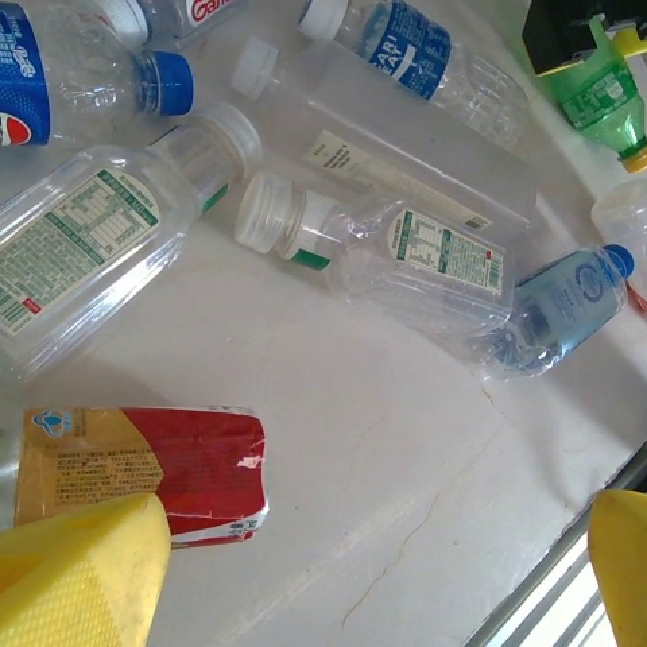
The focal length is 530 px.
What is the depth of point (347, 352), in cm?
32.0
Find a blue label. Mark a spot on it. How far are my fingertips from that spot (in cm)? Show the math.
Where the fingertips would meet: pixel (377, 520), depth ≈ 9.4 cm
Blue label: pixel (414, 50), depth ≈ 32.0 cm
Ahead = object depth - fingertip depth = 32.0 - 9.4 = 22.6 cm
Right of the fingertips ≈ 2.6 cm
Down from the fingertips ≈ -20.0 cm
Total distance = √(ahead² + right² + down²) = √(22.6² + 2.6² + (-20.0)²) = 30.3 cm
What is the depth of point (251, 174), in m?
0.274
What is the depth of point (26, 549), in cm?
7.1
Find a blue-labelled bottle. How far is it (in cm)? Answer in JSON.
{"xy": [37, 73], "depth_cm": 21.3}
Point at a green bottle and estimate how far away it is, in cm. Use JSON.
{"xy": [597, 93], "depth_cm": 45.0}
